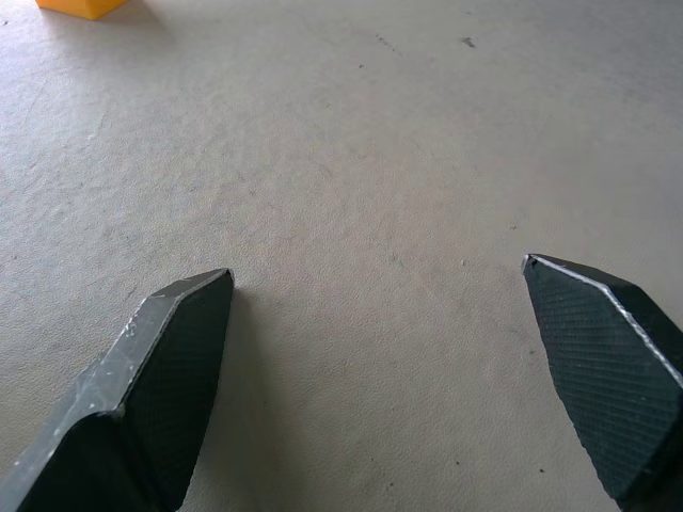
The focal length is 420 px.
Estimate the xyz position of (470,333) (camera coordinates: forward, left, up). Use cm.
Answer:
(10.0, -3.1, -1.8)

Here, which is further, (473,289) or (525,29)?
(525,29)

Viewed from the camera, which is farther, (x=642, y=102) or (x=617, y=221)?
(x=642, y=102)

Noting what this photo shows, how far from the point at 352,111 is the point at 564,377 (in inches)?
4.22

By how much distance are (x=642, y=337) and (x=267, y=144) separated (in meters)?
0.110

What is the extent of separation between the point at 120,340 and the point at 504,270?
91mm

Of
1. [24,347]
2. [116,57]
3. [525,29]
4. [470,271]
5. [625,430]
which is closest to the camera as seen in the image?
[625,430]

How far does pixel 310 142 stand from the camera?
0.444ft

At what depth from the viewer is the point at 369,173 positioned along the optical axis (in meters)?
0.129

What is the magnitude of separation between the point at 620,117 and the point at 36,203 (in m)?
0.199

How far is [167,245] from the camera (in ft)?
0.354

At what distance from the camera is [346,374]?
92mm

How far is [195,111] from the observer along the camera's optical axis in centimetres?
14.0

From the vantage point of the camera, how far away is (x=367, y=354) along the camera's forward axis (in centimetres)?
9.6

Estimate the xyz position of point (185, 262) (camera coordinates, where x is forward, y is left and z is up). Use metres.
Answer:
(0.105, 0.039, -0.001)

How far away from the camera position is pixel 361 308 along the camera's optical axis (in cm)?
10.2

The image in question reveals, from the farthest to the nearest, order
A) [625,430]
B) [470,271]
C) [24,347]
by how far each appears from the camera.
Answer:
[470,271], [24,347], [625,430]

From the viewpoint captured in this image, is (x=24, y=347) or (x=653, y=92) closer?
(x=24, y=347)

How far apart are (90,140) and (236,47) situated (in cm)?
7.2

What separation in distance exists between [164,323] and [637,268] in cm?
11.8

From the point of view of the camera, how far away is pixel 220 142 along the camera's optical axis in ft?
0.433

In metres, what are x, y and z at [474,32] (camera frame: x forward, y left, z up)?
(0.193, -0.062, 0.105)

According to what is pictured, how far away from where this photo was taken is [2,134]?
0.127m
